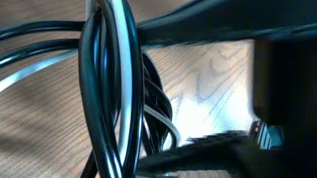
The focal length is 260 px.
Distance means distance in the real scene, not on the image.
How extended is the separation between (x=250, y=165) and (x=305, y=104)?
0.04 metres

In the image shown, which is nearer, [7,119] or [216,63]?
[7,119]

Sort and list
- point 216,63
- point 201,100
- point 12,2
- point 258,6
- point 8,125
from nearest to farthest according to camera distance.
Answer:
point 258,6, point 8,125, point 12,2, point 201,100, point 216,63

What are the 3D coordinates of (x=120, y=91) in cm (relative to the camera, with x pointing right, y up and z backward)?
(-1.2, -0.1, -8.3)

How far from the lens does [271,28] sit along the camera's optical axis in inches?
2.89

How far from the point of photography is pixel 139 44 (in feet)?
0.27

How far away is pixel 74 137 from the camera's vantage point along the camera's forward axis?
0.22m

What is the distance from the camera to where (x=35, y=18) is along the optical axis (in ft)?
0.71

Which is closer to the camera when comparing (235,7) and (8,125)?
(235,7)

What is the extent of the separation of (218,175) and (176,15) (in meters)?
0.08

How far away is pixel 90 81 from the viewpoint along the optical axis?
0.251 ft

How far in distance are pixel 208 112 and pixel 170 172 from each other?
350 mm

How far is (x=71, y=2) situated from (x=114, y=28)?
0.20 m

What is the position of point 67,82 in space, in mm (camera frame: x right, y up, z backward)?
(-84, 6, -229)

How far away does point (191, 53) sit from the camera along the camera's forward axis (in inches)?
18.35

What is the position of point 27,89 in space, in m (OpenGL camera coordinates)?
(-0.105, 0.000, -0.193)

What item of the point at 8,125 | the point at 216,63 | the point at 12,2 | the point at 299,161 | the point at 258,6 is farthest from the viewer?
the point at 216,63

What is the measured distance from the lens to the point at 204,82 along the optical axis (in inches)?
18.87

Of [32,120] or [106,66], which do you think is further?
[32,120]

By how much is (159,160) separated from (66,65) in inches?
6.00

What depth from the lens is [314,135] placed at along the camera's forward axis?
100 millimetres

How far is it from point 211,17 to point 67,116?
178 millimetres

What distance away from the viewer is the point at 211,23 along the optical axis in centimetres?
7.6
